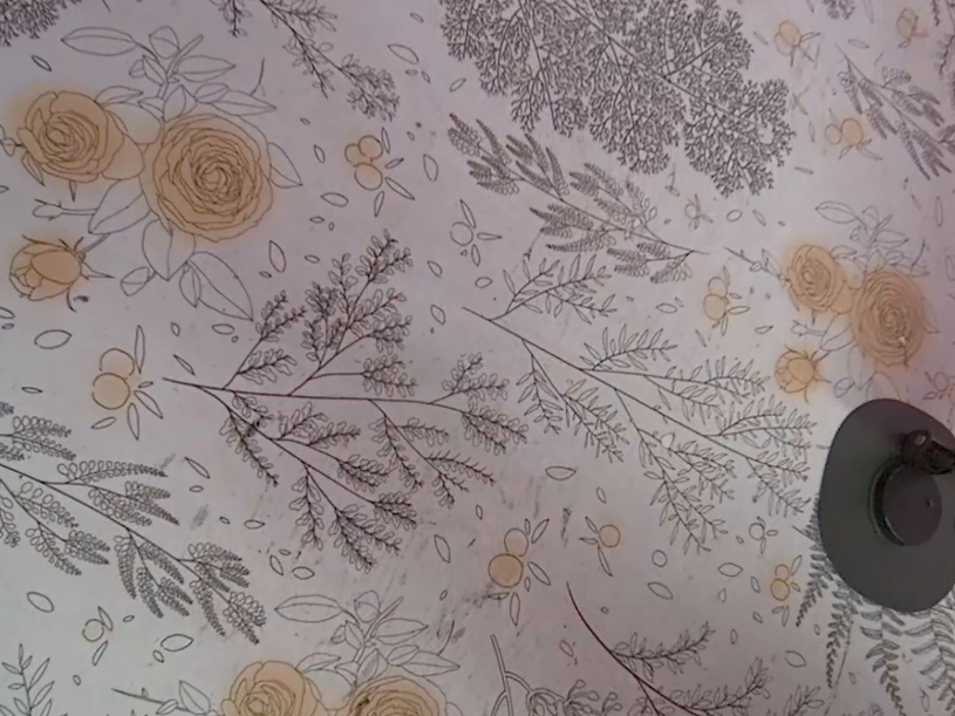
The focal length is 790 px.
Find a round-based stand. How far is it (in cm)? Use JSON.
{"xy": [889, 511], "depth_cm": 32.4}
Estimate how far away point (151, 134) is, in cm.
24.5
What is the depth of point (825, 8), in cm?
33.7
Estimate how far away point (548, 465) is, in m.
0.281
